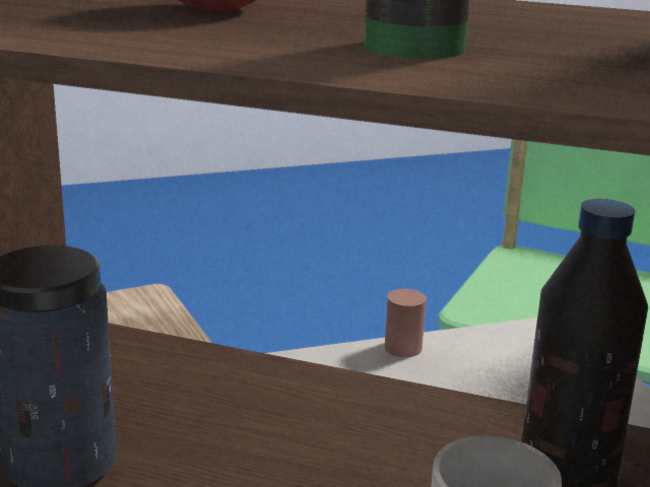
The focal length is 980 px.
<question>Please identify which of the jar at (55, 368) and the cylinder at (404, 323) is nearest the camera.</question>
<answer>jar</answer>
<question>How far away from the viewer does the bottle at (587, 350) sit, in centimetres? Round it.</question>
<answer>56</answer>
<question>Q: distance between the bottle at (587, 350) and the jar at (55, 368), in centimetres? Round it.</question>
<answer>31</answer>
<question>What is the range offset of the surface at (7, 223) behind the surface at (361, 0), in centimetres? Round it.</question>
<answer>12</answer>
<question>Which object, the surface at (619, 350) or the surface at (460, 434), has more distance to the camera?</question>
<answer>surface at (460, 434)</answer>
